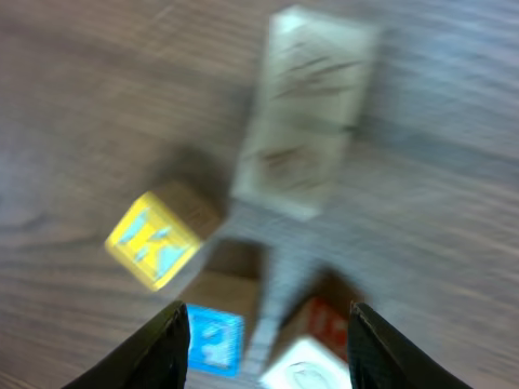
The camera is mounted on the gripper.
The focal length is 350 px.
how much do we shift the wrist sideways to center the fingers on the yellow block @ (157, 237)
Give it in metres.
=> Roughly 0.042 m left for the yellow block @ (157, 237).
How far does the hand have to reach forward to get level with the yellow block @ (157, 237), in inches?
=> Looks like 1.7 in.
